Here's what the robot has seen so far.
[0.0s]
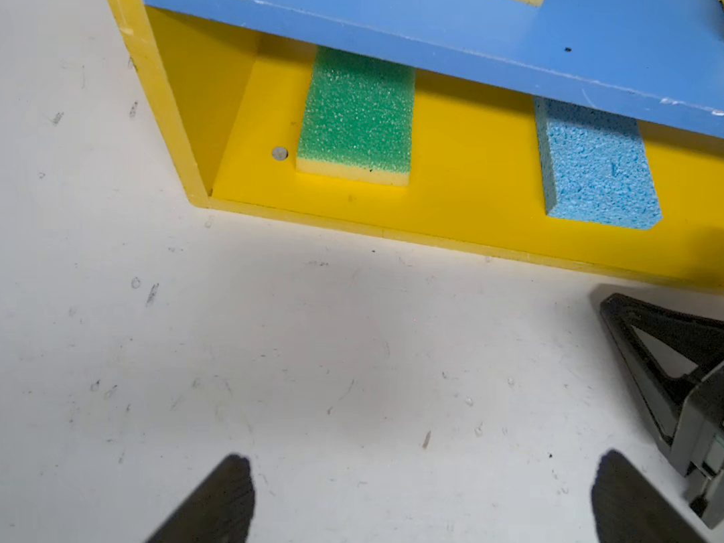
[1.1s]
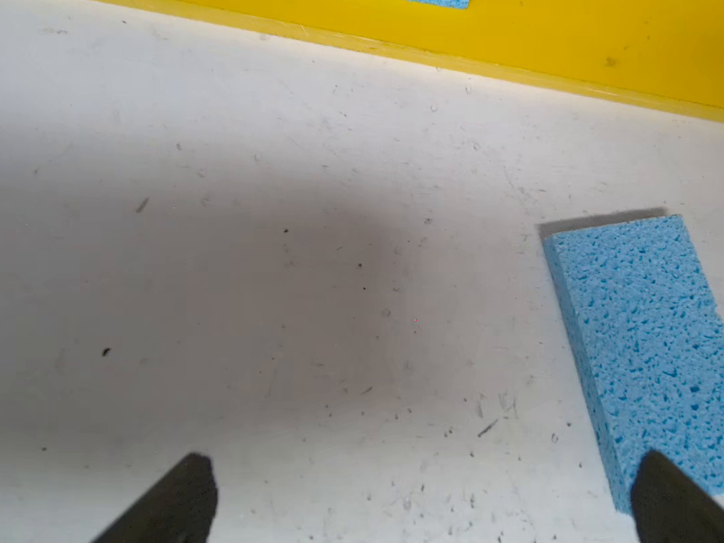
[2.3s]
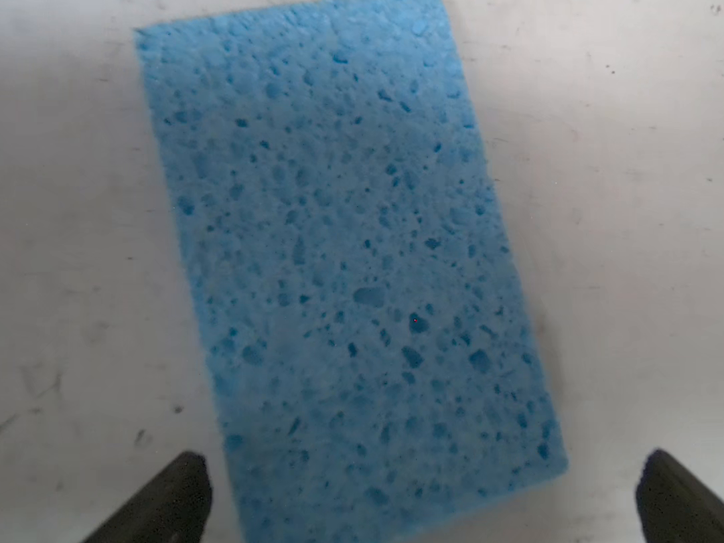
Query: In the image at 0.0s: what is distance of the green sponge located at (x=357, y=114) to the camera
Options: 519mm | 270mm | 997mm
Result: 270mm
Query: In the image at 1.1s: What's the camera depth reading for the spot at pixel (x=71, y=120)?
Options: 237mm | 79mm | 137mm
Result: 237mm
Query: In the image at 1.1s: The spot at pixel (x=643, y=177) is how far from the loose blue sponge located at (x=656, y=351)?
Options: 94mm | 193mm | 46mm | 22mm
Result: 94mm
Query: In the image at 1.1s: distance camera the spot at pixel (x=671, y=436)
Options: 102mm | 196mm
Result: 196mm
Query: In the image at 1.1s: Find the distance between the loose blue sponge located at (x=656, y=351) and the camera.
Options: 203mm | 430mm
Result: 203mm
